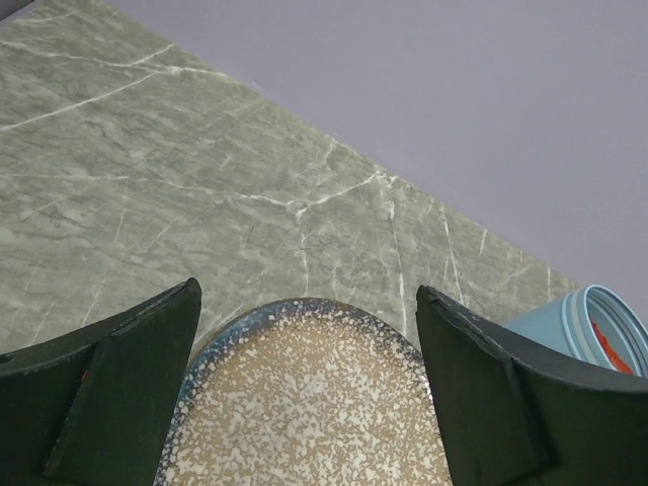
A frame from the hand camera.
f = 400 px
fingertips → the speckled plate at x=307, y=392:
20.1 centimeters.
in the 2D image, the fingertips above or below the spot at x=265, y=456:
Above.
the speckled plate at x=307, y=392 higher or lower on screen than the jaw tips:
Lower.
